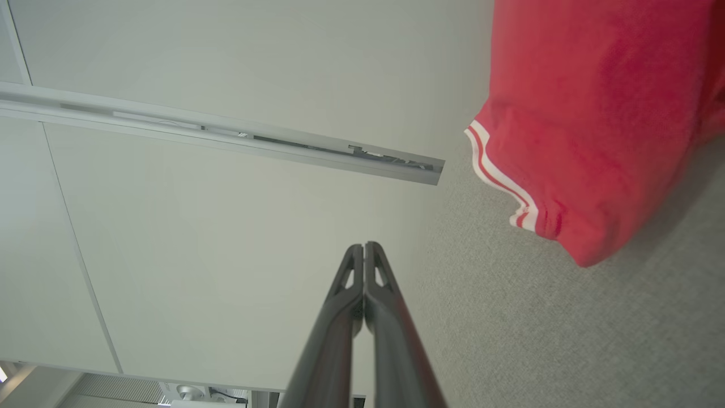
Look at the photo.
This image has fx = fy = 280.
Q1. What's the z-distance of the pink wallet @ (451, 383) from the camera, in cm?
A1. Not found.

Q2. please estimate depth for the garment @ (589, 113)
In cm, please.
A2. 12.6 cm.

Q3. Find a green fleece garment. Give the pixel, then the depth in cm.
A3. Not in the image.

